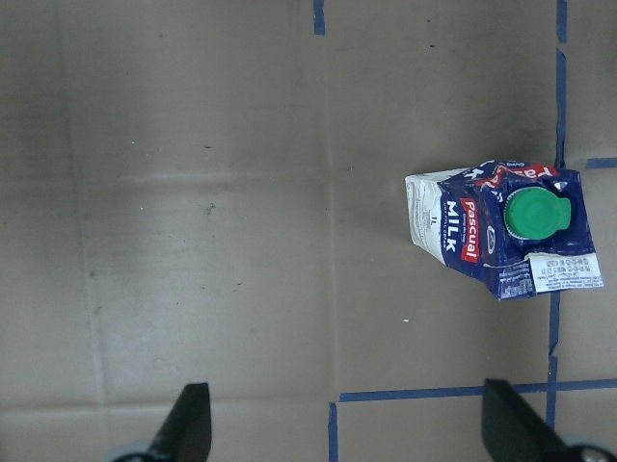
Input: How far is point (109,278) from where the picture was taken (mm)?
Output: 461
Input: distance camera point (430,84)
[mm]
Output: 442
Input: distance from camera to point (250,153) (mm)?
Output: 448
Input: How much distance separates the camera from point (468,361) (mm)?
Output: 479
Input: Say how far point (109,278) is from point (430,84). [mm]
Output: 379
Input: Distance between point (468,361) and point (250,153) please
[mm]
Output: 317
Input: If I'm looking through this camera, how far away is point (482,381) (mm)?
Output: 482
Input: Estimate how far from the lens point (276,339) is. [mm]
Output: 472
